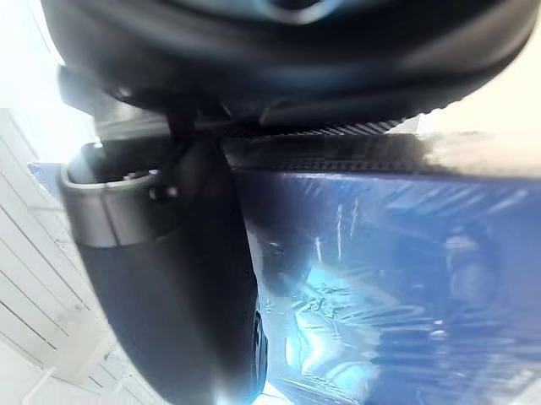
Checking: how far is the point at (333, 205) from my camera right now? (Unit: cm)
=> 6.2 centimeters.
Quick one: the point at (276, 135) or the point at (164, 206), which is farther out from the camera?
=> The point at (276, 135).
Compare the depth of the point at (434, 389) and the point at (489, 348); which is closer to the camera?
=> The point at (489, 348).
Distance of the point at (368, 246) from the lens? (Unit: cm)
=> 6.4 centimeters.
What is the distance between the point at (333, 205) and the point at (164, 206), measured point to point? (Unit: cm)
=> 3.8 centimeters.
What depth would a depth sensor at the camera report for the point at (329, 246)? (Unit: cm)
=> 6.9 centimeters.
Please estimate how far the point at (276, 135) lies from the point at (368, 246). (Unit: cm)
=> 4.0 centimeters.
